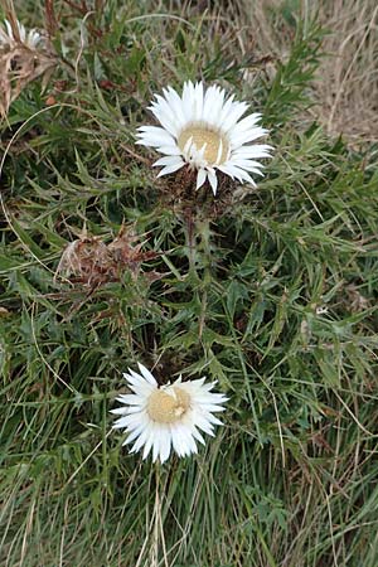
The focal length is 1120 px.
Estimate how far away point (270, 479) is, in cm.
78.9
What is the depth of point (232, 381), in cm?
74.6
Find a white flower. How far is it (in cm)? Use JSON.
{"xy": [206, 134], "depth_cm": 66.8}
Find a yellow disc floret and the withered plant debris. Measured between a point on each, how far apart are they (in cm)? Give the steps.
Yellow disc floret: at (206, 141), depth ≈ 65.9 cm
Withered plant debris: at (105, 260), depth ≈ 62.5 cm
Difference in the image plane ≈ 9.1 cm
Depth difference = 65.9 − 62.5 = 3.4 cm
Distance = √(difference in the image plane² + depth difference²) = √(9.1² + 3.4²) = 9.7 cm
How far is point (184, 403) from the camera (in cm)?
68.1
